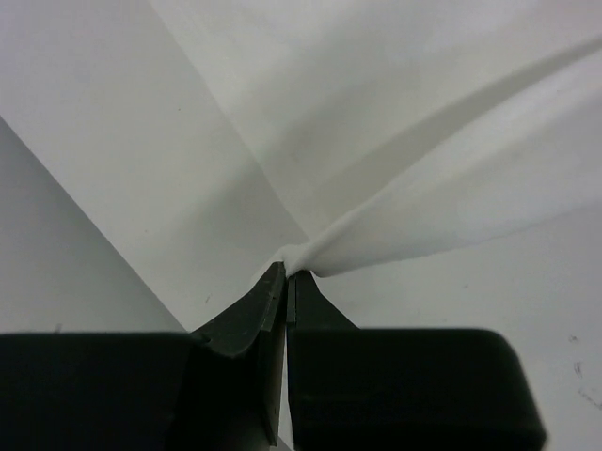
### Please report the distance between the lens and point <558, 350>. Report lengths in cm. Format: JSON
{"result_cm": 19.3}

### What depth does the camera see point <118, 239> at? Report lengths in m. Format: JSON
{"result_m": 0.283}

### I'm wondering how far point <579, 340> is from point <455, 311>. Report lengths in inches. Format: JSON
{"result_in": 2.4}

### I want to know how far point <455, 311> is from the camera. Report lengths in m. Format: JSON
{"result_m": 0.205}

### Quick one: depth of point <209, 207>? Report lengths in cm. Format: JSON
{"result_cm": 23.2}

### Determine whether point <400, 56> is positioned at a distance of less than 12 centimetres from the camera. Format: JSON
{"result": false}

